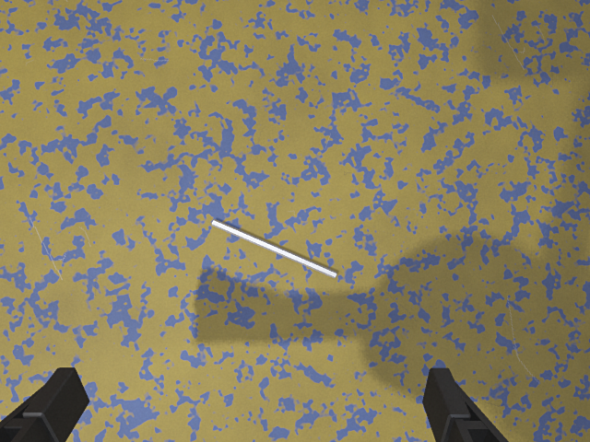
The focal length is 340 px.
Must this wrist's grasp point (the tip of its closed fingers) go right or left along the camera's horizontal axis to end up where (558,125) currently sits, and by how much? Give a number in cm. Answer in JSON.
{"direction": "right", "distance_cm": 15.0}

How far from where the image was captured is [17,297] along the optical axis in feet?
0.520

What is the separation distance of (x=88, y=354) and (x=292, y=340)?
95 mm

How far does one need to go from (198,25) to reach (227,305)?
0.459ft

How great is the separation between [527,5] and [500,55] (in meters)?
0.033

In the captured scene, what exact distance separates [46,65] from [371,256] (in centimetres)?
18.4

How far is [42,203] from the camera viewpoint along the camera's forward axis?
16.2 cm

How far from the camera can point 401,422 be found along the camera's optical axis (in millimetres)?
164

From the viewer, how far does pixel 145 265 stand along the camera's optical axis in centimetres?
16.2

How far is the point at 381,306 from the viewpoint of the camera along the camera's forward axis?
167 millimetres

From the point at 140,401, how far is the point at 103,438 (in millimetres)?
23

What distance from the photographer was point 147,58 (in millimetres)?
169

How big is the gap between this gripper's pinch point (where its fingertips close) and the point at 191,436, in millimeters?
82

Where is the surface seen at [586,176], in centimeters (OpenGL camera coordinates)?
(15.1, 2.3, -17.7)

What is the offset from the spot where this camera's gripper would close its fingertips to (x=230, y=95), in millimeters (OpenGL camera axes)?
(-19, 113, -66)

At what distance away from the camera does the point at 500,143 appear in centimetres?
17.6

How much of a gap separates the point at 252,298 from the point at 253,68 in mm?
114

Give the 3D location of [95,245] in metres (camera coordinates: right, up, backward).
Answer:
(-0.095, -0.012, -0.162)

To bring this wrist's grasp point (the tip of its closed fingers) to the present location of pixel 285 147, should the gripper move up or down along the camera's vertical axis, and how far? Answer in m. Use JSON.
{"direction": "up", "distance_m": 0.087}

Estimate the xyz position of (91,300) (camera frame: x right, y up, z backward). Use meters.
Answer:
(-0.095, -0.037, -0.160)

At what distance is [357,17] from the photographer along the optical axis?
17.6 centimetres

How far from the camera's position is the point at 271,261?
16.6 cm
